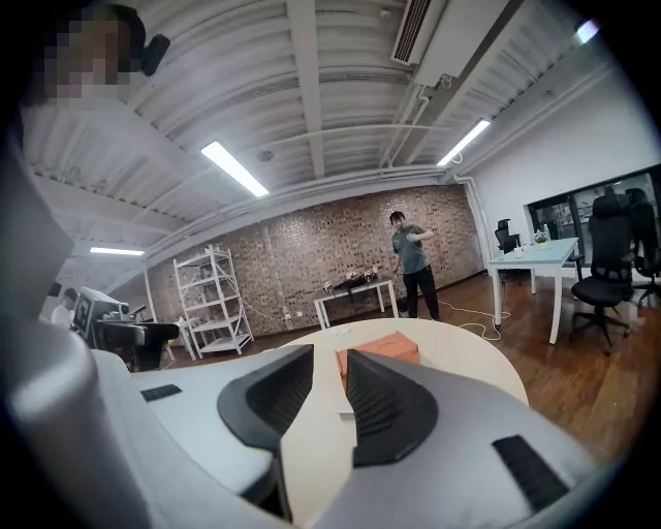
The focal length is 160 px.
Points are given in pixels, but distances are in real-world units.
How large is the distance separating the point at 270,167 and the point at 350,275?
2.269 metres

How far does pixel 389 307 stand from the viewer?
2.922 m

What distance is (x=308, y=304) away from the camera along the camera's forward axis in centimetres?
290.5

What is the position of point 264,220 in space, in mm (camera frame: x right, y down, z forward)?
(-1307, -877, 2868)

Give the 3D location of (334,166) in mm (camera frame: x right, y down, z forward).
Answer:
(51, -1887, 2703)

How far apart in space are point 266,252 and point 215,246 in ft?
3.520

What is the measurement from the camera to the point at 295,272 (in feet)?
9.526

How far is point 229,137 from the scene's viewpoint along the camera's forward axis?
1.383 m

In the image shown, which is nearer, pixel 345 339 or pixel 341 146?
pixel 345 339

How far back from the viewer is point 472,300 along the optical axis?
2066 mm

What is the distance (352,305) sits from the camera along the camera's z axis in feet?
9.508

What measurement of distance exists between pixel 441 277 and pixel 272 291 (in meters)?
3.515

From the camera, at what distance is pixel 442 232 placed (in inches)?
116.68

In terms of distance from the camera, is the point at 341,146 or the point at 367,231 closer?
the point at 341,146

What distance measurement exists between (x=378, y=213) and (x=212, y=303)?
348.9 cm

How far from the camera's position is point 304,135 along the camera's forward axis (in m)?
1.387

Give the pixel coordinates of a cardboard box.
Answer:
(377, 349)

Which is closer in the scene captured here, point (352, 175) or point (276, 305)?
point (352, 175)
